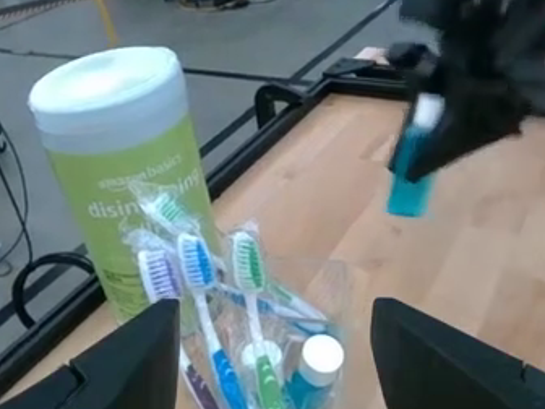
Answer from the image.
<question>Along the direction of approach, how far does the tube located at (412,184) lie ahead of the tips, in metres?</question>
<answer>Roughly 0.285 metres.</answer>
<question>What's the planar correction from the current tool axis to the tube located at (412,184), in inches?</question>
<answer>Move 5.1 inches to the right and 2.0 inches down.</answer>
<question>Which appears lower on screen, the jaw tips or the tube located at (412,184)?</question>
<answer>The jaw tips are lower in the picture.</answer>
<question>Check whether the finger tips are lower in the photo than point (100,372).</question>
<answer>No.</answer>
